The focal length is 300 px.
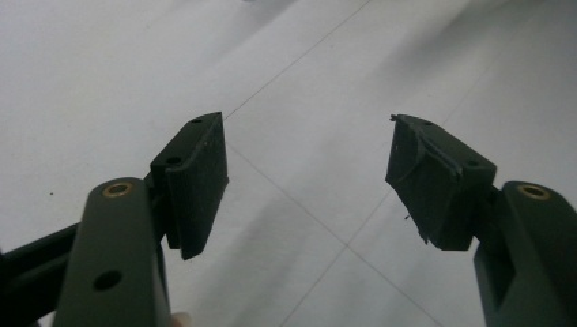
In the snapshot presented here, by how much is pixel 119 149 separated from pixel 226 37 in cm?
9.9

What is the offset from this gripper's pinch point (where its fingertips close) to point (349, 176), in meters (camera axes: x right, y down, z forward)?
(0.025, 0.011, 0.040)

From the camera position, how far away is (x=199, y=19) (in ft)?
0.673

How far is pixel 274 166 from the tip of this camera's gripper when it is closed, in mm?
47

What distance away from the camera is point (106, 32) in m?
0.203

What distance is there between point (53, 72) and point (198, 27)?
9.6 centimetres

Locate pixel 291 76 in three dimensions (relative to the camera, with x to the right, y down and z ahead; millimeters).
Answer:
(2, -52, 178)

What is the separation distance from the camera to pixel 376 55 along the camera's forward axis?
183 mm

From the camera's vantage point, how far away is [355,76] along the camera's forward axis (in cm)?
17.5

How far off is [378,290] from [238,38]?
0.169 meters

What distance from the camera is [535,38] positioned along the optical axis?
18.7 cm

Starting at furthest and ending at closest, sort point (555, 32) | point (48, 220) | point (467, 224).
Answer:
point (555, 32) → point (48, 220) → point (467, 224)

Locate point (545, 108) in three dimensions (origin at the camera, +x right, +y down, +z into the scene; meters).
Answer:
(0.143, -0.031, 0.163)

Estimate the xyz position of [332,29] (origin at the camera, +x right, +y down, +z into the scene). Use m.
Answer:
(0.029, -0.089, 0.196)

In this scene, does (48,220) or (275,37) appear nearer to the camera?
(48,220)

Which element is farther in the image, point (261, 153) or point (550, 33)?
point (550, 33)

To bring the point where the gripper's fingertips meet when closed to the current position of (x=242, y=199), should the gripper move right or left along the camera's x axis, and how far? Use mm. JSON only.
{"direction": "left", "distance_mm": 27}

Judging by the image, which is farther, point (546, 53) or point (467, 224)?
point (546, 53)

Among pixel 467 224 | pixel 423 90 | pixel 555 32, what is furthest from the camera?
pixel 555 32

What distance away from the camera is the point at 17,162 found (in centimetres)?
15.7

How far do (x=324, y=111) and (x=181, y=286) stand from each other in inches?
4.42

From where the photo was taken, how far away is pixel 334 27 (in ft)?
0.643

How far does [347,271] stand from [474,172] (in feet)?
0.241

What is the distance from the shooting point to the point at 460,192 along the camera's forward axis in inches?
3.03

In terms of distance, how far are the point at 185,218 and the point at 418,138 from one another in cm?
7.4

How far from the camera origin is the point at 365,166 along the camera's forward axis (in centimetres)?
14.9

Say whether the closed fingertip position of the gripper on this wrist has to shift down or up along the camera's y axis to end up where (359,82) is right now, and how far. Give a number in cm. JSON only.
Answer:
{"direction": "up", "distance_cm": 4.3}
